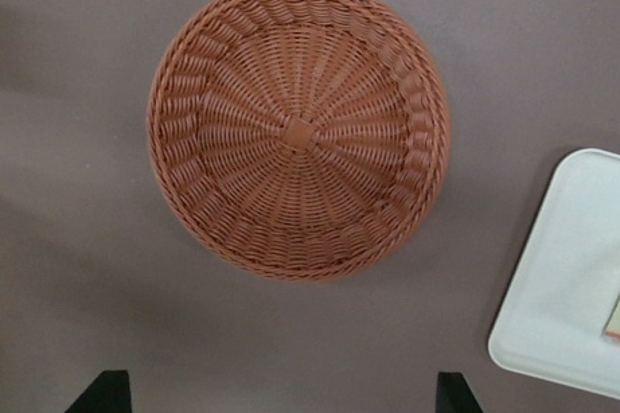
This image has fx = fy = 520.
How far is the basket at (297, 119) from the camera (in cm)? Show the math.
Actual size ≈ 28.9 cm
Edge pixels: (148, 129), (448, 129)
Size in the image = 448 − 148 = 300 px
Distance = focal length × actual size / size in the image = 520 × 28.9 / 300 = 50.1 cm
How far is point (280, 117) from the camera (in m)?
0.541
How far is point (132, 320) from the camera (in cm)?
63.5
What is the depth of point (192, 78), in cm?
51.8
